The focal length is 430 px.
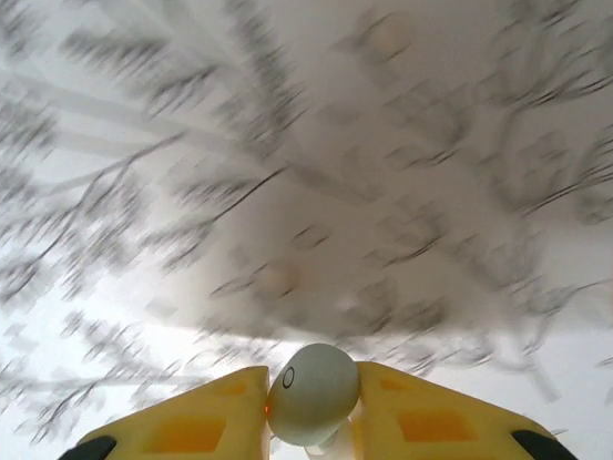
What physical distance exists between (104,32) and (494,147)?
76mm

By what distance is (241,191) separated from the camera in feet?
0.29

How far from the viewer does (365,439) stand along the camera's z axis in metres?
0.07

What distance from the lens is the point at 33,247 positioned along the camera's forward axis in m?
0.10

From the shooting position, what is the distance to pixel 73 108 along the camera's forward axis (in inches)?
3.20

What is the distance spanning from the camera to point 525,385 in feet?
0.36

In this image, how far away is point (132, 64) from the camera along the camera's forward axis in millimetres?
78

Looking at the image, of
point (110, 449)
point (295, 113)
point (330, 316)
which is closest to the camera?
point (110, 449)

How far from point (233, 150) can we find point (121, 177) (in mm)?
24

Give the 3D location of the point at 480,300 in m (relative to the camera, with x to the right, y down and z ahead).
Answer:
(0.040, 0.016, 0.100)

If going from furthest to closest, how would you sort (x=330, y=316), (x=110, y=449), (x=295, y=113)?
(x=330, y=316) → (x=295, y=113) → (x=110, y=449)

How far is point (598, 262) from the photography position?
9.5cm

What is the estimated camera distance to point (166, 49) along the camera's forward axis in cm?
7.7

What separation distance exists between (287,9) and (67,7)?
39 millimetres

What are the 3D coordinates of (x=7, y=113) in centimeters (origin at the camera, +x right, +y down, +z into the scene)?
(-5.8, -2.2, 8.2)

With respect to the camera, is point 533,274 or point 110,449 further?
point 533,274

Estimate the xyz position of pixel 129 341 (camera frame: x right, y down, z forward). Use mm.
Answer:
(-43, 27, 106)

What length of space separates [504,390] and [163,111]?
4.18 inches

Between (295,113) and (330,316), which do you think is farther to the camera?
(330,316)

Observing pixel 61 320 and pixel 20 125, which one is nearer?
pixel 20 125

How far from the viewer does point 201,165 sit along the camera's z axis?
0.284 ft

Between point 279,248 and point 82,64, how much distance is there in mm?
52

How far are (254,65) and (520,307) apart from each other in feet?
0.26
